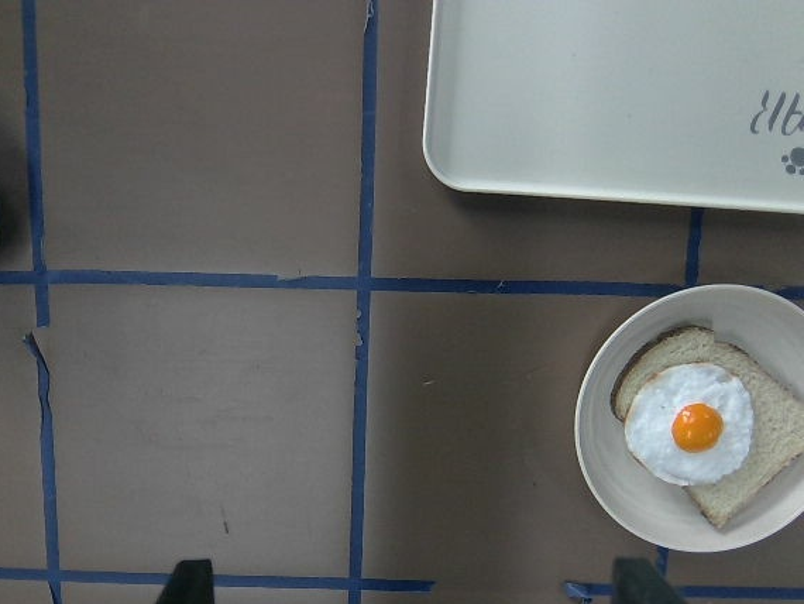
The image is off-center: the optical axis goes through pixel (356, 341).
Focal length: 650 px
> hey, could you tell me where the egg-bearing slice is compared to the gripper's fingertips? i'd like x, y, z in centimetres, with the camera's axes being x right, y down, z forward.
22.4, 0.0, 30.4
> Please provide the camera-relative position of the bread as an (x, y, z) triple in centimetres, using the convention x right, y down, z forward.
30.8, 7.5, 47.7
